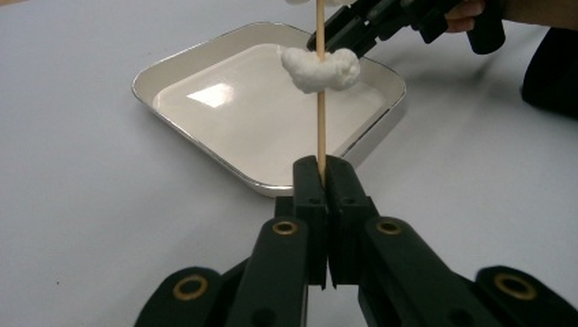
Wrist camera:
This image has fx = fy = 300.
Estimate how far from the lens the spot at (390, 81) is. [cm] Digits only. 22
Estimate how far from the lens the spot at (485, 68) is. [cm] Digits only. 27
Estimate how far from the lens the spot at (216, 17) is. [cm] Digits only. 31
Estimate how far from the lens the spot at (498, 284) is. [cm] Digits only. 5
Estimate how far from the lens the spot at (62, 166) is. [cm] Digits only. 17
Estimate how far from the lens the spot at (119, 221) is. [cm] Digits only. 15
